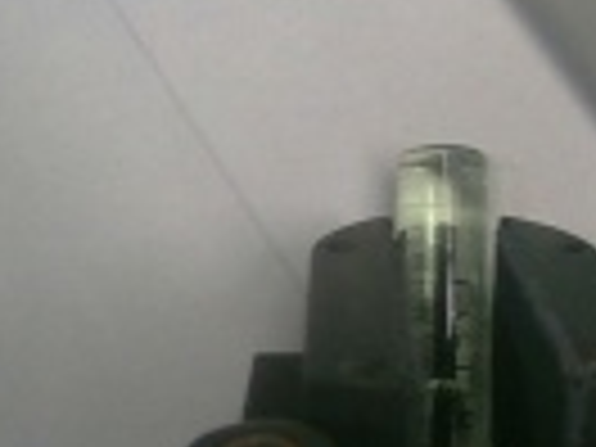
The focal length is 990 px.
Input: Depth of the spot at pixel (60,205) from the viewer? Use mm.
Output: 119
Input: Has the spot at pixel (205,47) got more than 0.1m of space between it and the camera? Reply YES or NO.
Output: YES
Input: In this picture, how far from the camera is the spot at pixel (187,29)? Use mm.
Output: 122
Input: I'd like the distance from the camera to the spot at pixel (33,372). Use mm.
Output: 114
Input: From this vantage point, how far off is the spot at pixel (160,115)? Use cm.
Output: 12.0
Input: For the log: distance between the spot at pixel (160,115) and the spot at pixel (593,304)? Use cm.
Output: 6.0
